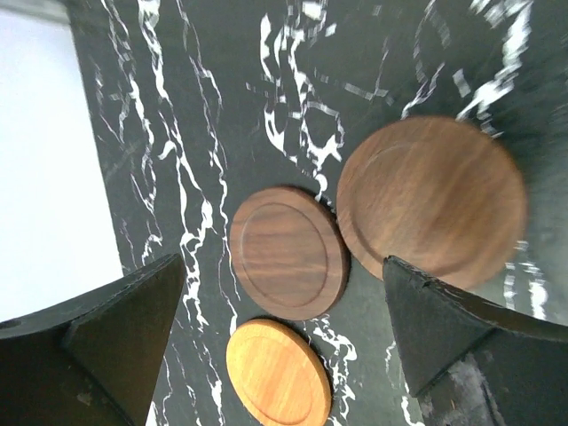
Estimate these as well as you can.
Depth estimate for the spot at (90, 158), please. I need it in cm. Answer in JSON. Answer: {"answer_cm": 34.8}
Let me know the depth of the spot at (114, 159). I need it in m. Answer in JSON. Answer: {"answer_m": 0.325}
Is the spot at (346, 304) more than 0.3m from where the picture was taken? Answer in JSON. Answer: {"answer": false}
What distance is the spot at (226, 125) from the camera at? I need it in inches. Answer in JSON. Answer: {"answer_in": 9.4}
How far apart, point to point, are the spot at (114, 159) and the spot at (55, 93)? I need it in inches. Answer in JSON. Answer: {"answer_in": 4.0}
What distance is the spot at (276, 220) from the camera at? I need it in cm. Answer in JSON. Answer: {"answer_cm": 22.1}
